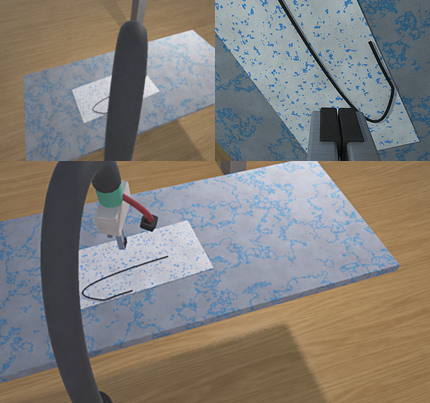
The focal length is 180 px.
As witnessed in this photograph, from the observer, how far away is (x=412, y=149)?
0.30m

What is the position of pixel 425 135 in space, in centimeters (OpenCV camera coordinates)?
(16.4, 8.9, 28.1)

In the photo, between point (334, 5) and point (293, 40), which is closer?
point (334, 5)

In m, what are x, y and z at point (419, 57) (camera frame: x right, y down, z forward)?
(0.126, -0.030, 0.228)

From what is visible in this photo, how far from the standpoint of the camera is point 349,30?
22.9 cm

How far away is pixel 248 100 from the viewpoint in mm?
322

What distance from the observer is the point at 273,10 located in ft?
0.78

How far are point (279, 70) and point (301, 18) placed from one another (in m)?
0.09

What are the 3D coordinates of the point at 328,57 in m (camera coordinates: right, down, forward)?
(0.008, -0.032, 0.252)

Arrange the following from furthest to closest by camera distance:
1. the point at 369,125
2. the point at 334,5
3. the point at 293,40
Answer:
the point at 369,125 > the point at 293,40 > the point at 334,5

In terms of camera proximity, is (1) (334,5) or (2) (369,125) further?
(2) (369,125)

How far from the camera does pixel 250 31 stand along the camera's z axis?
0.845 feet

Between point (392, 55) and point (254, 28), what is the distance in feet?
0.64

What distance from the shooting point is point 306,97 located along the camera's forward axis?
291 mm

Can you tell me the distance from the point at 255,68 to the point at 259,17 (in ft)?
0.27

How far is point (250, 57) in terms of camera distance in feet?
0.91

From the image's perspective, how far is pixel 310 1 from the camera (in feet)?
0.73

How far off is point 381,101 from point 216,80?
0.931 feet

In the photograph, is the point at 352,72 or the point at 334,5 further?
the point at 352,72

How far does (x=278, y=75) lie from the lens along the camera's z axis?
0.927 feet

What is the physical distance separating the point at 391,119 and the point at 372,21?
0.15 m

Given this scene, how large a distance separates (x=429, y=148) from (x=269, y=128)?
28.6 cm

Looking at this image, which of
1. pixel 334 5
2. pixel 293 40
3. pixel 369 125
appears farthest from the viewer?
pixel 369 125
